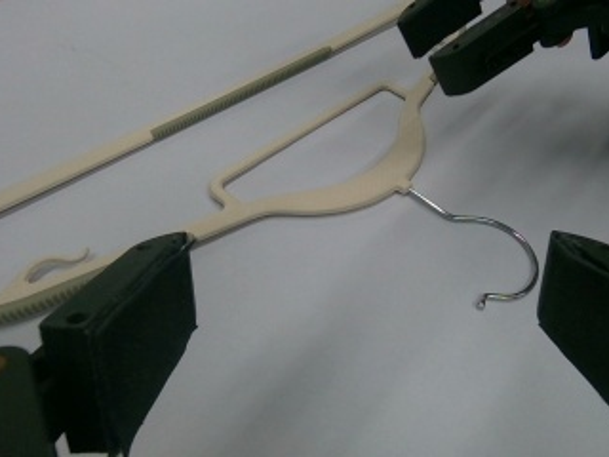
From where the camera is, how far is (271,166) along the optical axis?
0.747 feet

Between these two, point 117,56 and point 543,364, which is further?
point 117,56

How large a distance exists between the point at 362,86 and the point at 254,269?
16.3cm

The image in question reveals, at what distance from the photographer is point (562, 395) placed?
6.07 inches

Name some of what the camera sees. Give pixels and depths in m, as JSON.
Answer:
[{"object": "metal hook", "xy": [530, 252], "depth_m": 0.197}]

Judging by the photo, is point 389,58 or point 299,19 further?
point 299,19

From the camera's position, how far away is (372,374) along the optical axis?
157mm

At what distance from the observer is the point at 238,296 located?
0.579 ft

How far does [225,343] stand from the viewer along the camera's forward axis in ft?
0.53

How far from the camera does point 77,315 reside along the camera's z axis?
66mm

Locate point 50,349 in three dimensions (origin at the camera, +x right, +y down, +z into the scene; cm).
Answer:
(-3.8, 1.8, 6.4)

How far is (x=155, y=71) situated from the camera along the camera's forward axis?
27.9 centimetres

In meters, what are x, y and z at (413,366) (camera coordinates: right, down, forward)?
(0.043, 0.054, 0.160)

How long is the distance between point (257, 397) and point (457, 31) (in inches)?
7.67

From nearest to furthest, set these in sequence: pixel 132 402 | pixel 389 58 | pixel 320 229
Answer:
1. pixel 132 402
2. pixel 320 229
3. pixel 389 58

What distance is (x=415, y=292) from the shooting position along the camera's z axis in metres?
0.18

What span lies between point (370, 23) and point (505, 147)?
166 millimetres

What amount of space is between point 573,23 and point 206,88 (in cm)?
20.4
